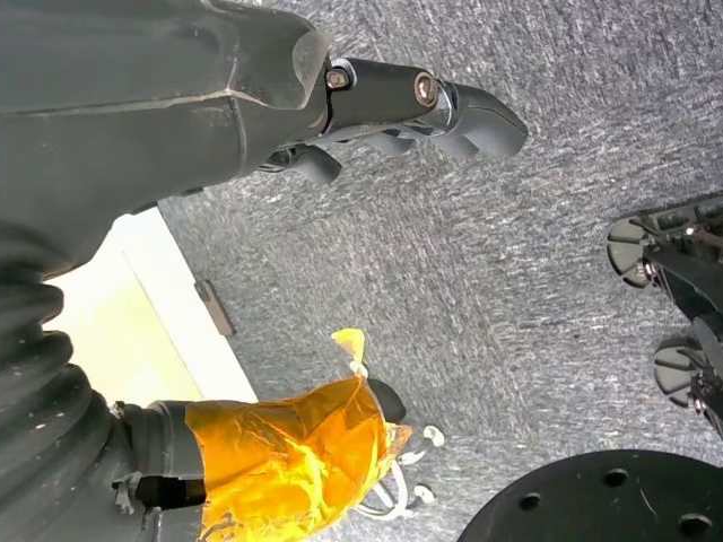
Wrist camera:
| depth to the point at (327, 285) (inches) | 30.3 |
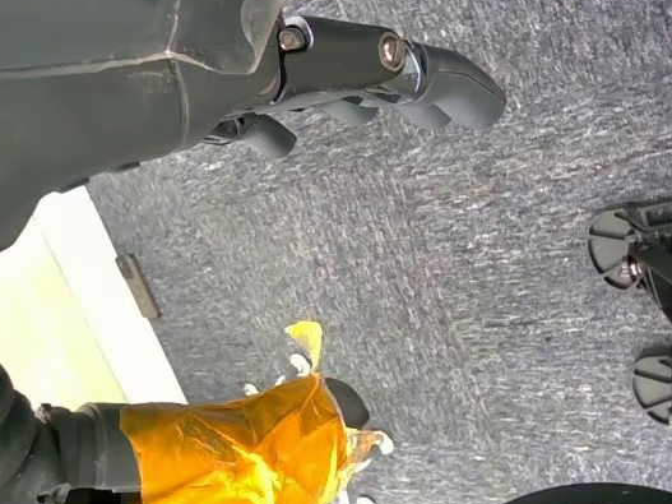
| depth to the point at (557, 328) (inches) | 21.5 |
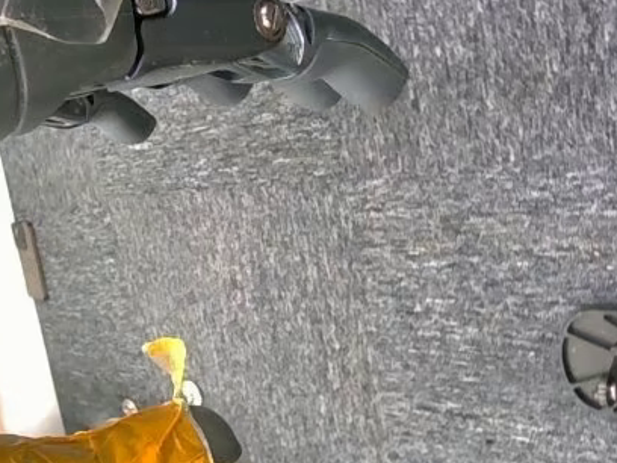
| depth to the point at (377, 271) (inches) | 22.8 |
